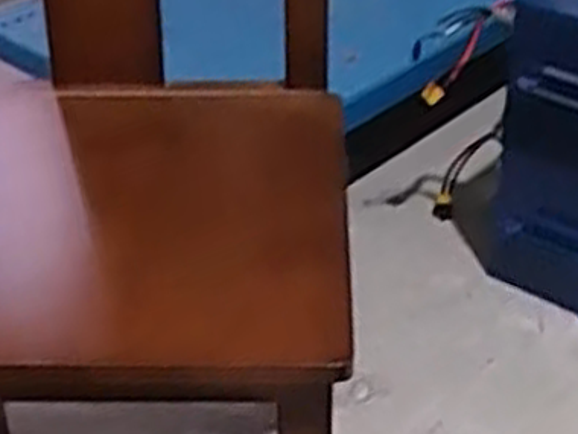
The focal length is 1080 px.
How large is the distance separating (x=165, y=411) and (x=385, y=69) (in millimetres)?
593

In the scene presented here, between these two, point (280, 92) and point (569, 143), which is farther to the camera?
point (569, 143)

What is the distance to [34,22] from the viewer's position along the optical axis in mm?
1777

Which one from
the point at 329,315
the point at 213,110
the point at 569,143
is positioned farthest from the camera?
the point at 569,143

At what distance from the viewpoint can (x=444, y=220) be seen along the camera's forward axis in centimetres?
155.7

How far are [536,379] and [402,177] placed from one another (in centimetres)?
58.7

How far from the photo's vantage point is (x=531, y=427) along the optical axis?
3.890ft

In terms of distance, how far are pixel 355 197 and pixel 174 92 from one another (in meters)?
0.69

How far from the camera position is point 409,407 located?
1.22 meters

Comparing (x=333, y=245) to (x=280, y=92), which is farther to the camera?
(x=280, y=92)

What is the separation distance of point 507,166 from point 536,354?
0.23 m

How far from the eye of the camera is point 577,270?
131.4 centimetres

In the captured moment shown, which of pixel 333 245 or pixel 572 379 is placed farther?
pixel 572 379

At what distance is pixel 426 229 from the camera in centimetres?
155.6

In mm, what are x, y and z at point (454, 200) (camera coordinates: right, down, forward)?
(237, -24, 1557)

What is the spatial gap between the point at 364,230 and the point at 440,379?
35.2 cm

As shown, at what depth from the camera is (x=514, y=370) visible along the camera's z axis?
1.28 metres

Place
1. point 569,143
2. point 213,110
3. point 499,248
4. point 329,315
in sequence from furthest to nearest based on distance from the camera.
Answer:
point 499,248
point 569,143
point 213,110
point 329,315

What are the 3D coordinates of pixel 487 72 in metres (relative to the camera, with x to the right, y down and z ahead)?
(0.322, -0.234, 1.769)

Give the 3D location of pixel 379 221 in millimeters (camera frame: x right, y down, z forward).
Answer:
(133, 7, 1594)

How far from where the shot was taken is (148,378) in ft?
2.18

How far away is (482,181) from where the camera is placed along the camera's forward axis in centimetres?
157.2

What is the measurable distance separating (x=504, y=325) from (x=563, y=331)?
73 mm
